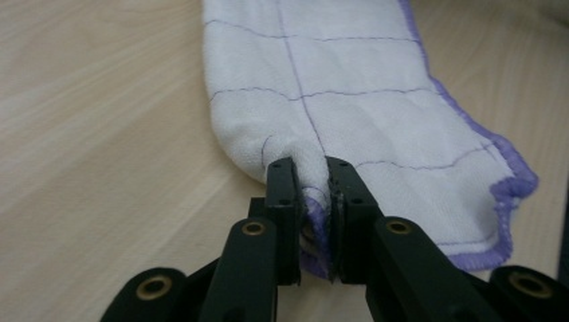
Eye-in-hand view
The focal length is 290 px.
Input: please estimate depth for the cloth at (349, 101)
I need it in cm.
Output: About 15.5 centimeters
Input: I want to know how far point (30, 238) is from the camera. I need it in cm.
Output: About 10.0 centimeters
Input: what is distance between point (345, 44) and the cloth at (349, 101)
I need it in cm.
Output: About 5.0 centimeters
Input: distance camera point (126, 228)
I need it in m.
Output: About 0.107 meters
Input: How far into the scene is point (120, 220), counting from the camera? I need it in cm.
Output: About 10.8 centimeters
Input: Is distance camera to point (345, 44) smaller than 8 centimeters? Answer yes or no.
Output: No
